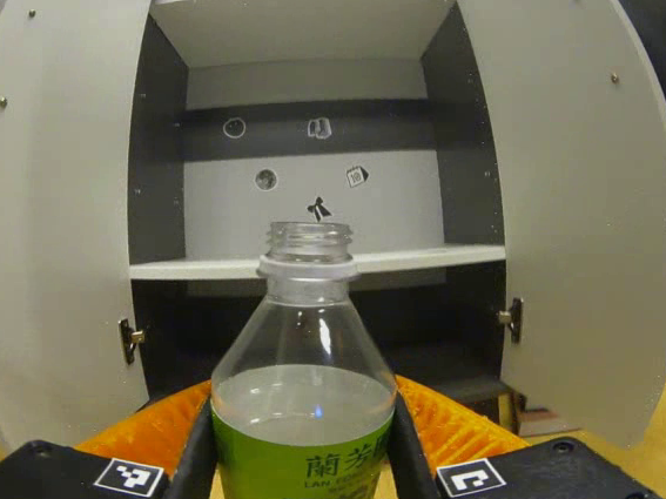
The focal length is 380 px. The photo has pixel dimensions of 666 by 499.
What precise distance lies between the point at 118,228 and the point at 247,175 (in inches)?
12.99

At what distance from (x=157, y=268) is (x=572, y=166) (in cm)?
43.4

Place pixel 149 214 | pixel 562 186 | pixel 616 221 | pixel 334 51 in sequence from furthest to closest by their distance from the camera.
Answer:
pixel 334 51 > pixel 149 214 > pixel 562 186 > pixel 616 221

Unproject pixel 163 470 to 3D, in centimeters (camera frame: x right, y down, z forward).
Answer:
(-4.2, 6.8, 7.5)

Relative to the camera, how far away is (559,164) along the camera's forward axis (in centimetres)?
30.4

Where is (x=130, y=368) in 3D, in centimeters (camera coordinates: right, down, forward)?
(-21.7, 15.5, 35.3)

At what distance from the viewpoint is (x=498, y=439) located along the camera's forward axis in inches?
3.70

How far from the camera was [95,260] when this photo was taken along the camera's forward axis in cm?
30.4

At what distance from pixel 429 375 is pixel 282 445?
0.469 metres

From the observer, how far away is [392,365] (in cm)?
56.6

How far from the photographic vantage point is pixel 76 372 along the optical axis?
25.2cm

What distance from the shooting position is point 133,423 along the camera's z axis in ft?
0.338

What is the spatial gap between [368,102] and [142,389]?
644mm

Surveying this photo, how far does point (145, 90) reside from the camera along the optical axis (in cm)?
44.2

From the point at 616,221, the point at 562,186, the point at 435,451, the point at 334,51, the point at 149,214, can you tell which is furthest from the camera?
the point at 334,51

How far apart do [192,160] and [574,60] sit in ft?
2.037

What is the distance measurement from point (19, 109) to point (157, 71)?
1.207 feet

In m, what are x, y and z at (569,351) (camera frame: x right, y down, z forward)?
(0.233, 0.120, 0.306)

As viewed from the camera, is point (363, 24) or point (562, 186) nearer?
point (562, 186)

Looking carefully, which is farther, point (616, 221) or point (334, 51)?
point (334, 51)

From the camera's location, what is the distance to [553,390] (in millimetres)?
324

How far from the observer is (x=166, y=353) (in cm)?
48.2

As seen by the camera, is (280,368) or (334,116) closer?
(280,368)
